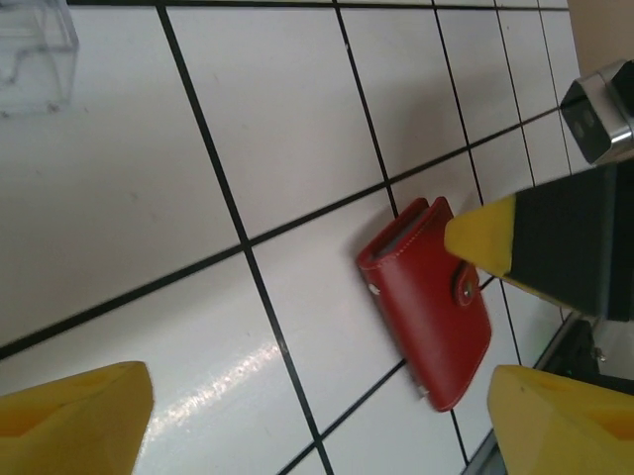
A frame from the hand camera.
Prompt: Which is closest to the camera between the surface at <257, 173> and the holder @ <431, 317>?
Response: surface at <257, 173>

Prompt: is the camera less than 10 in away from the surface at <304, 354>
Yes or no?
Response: Yes.

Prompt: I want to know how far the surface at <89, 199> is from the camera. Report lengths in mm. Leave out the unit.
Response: 130

